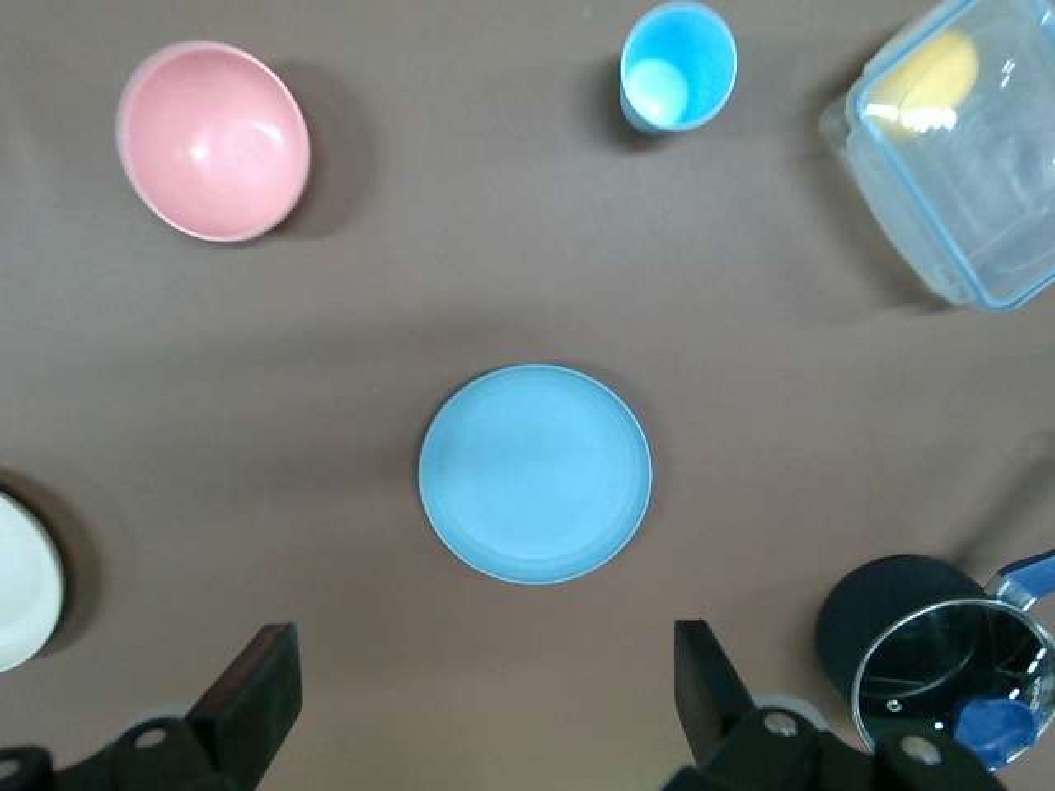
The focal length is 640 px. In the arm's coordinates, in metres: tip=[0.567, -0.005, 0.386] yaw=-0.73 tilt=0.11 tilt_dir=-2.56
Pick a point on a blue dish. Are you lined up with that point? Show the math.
Blue dish: pixel (533, 473)
Spot straight below the gripper: (527, 364)
Gap right in the image: about 0.003 m
Gap up in the image: about -0.099 m
Image right, in the arm's axes = (cos(yaw), sin(yaw)) = (cos(-0.73), sin(-0.73)) = (0.745, -0.667)
Image up, in the arm's axes = (-sin(yaw), cos(yaw)) = (0.667, 0.745)
Move = gap right * image right + gap up * image up = 0.003 * (0.745, -0.667) + (-0.099) * (0.667, 0.745) = (-0.064, -0.076) m
Target = tip + move = (0.567, -0.005) + (-0.064, -0.076) = (0.503, -0.081) m
Distance to move = sqrt((-0.064)^2 + (-0.076)^2) = 0.099 m
Lined up (within 0.02 m)? 0.099 >= 0.02, so no
